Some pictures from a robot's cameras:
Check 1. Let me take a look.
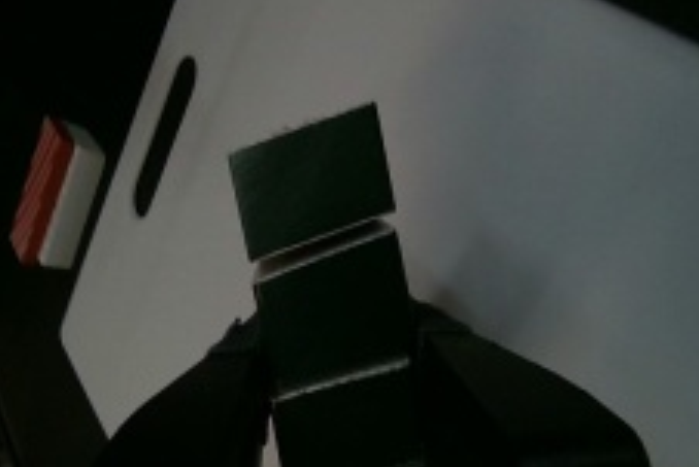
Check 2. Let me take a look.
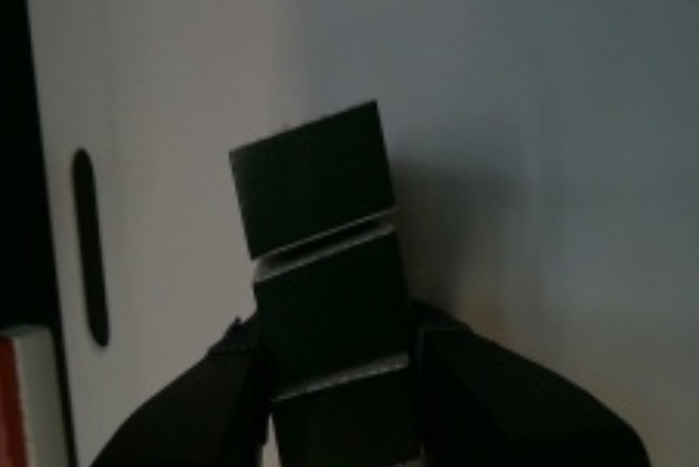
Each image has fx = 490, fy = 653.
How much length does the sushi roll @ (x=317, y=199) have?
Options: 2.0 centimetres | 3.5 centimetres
3.5 centimetres
